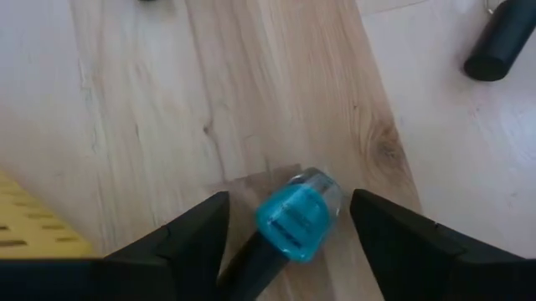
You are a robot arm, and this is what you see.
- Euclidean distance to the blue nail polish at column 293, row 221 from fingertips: 2 cm
